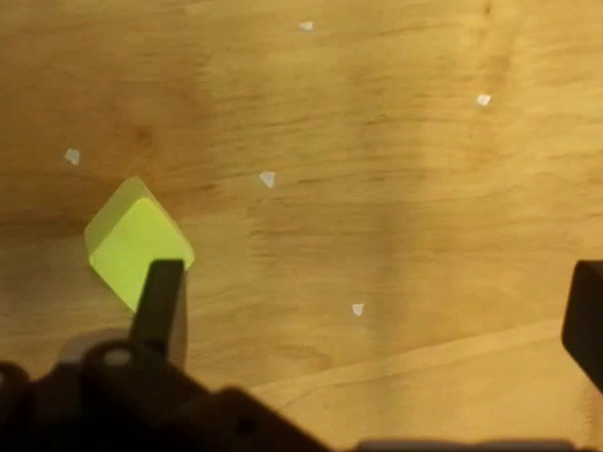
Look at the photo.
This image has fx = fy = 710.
In this image, the depth of the point at x=105, y=8 is roughly 256 millimetres.
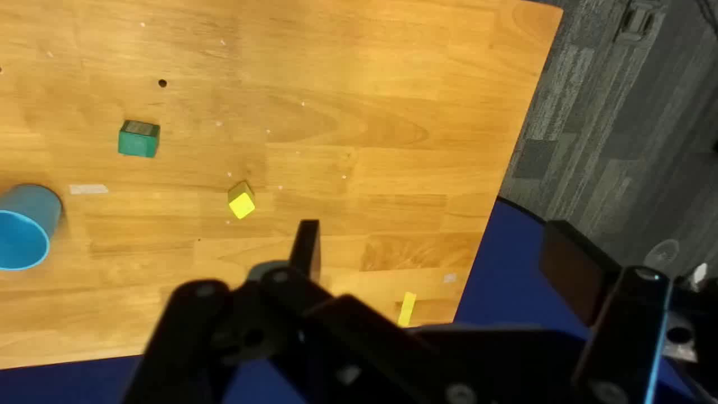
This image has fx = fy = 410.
In this image, the depth of the point at x=359, y=120 is roughly 587 millimetres.
